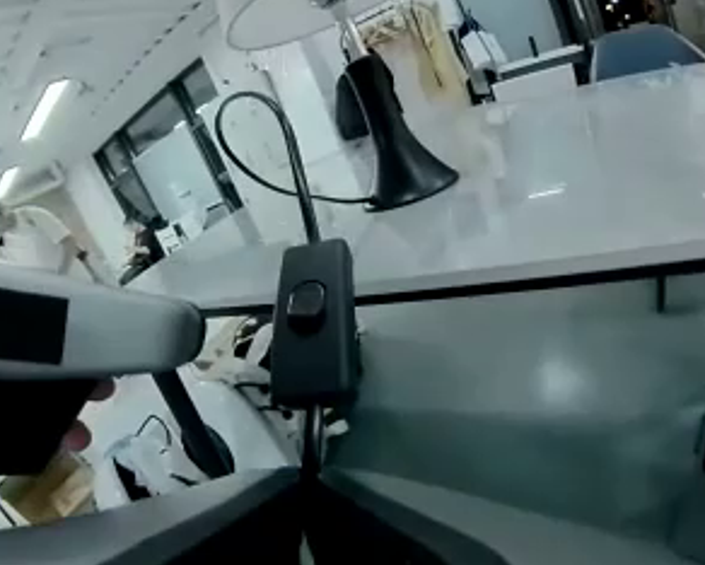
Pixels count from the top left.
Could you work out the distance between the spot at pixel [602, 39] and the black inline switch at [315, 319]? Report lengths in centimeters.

154.4 cm

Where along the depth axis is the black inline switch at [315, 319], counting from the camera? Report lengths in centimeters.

11.8 cm

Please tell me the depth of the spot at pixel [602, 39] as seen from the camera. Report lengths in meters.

1.037 m

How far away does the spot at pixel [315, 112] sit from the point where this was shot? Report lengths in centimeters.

311.4 cm

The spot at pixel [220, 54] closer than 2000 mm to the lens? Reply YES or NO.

NO

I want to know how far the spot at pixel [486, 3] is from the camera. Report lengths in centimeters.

255.1 cm

